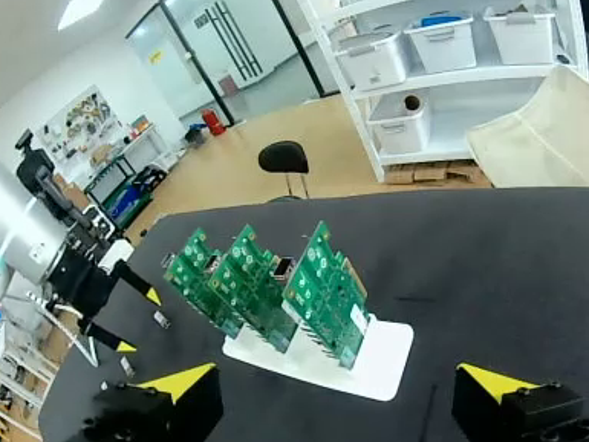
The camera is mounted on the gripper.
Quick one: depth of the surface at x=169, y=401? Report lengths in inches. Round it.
Somewhere near 3 inches.
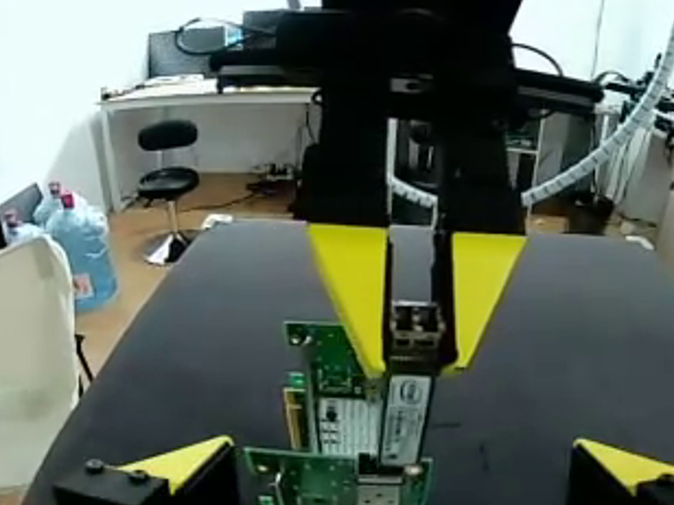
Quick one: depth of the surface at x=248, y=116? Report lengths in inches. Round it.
Somewhere near 117 inches.
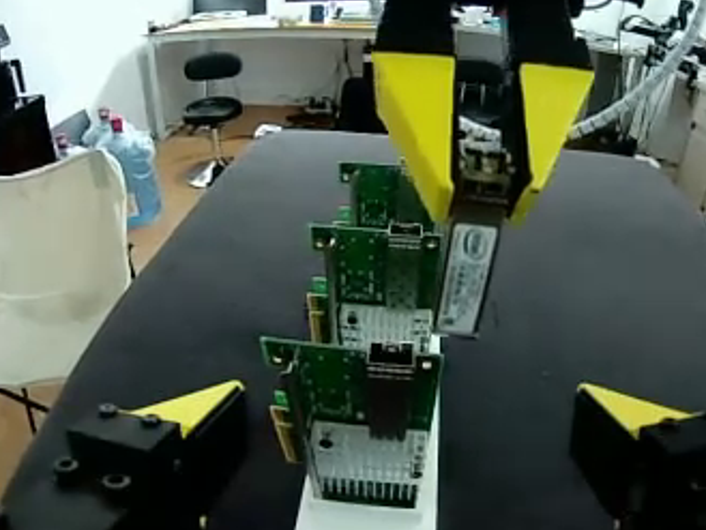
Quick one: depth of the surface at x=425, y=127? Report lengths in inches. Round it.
Somewhere near 4 inches.
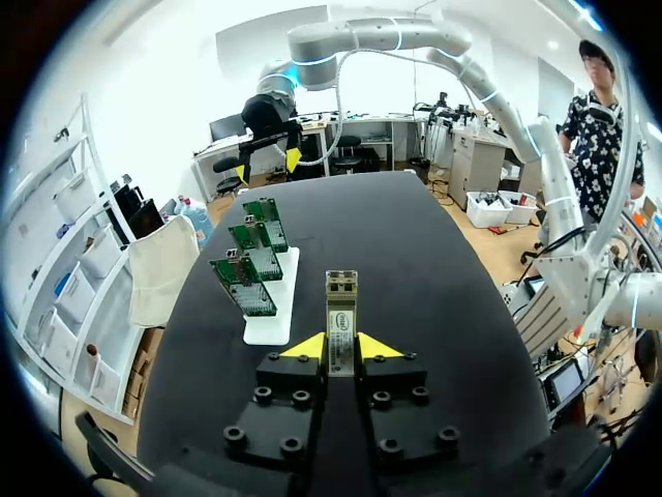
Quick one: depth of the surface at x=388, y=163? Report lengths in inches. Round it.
Somewhere near 107 inches.
